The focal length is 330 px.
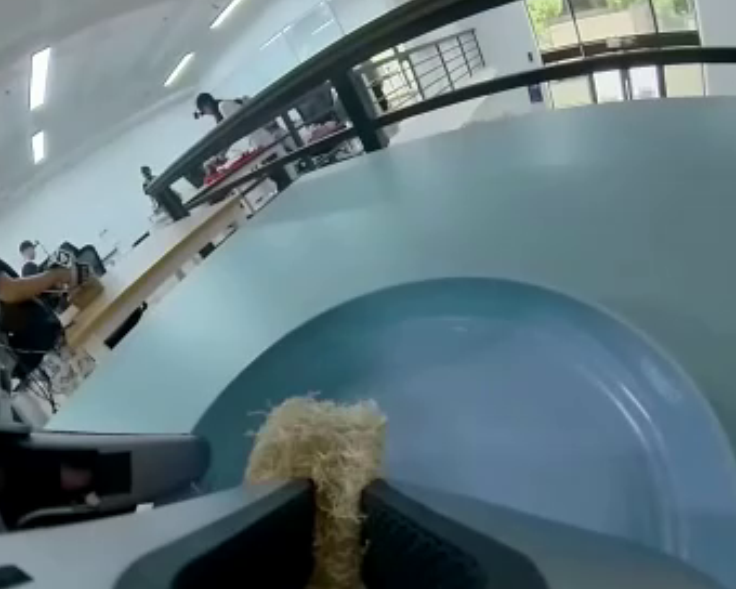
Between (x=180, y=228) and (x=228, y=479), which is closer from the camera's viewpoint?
(x=228, y=479)

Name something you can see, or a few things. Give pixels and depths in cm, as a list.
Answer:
- plate [557, 401]: 13.0 cm
- sponge [319, 464]: 10.0 cm

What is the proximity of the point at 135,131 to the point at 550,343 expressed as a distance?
6649 mm

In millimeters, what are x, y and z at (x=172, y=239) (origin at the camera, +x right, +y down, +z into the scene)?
(-775, -229, 1142)

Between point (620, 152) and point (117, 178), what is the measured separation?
6.434 metres

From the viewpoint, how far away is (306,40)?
4417mm

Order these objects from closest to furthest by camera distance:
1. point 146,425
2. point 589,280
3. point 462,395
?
1. point 462,395
2. point 589,280
3. point 146,425

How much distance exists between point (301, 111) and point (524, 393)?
412.2 centimetres

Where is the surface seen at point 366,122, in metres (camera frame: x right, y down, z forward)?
(0.003, -0.479, 0.845)

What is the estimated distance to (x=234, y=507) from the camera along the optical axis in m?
0.069

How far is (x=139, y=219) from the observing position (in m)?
4.795

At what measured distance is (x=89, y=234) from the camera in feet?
13.979

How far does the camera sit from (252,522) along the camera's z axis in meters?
0.064

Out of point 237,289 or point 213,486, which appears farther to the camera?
point 237,289

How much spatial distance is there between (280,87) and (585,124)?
33.62 inches

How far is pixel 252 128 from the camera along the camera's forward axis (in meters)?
1.103

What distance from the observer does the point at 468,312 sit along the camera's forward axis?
7.17 inches

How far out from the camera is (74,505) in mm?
90
